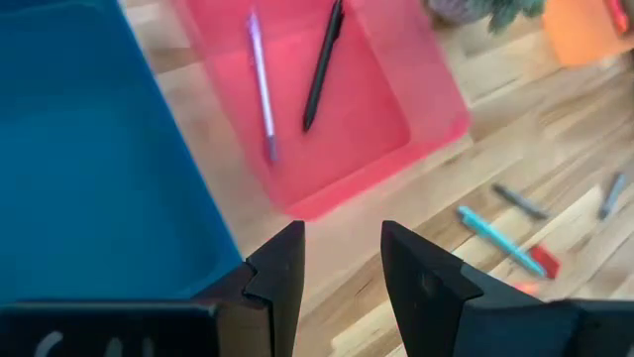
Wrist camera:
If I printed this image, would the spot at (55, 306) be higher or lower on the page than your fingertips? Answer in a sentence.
In the image, the spot at (55, 306) appears lower than the fingertips.
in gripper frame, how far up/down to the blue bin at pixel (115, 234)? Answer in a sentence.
Move 6.3 cm down.
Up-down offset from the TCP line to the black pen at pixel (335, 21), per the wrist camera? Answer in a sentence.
Moving 9.6 cm up aligns it.
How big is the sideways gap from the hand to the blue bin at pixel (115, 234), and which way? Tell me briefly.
About 16.3 cm left, I think.
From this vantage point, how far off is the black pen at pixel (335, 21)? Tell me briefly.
Estimated at 31.4 cm.
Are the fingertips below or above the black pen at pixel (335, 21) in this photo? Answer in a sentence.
In the photo, the fingertips are below the black pen at pixel (335, 21).
